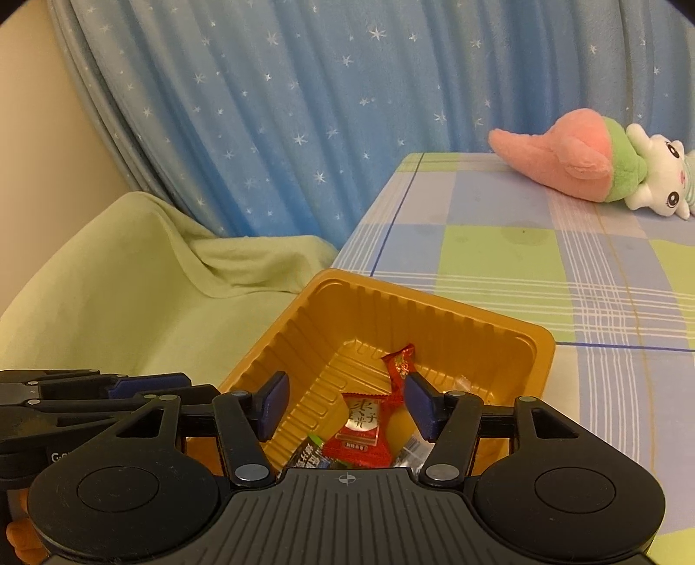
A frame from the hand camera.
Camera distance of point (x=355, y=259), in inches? Roughly 16.1 in from the viewpoint.
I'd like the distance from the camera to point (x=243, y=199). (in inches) Its depth is about 37.7 in.
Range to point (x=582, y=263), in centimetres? That's 29.8 cm.
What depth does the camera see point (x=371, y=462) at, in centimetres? Estimated at 20.7 cm.
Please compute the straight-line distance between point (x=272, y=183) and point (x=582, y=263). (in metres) Close to 0.852 m.
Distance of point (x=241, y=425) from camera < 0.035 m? no
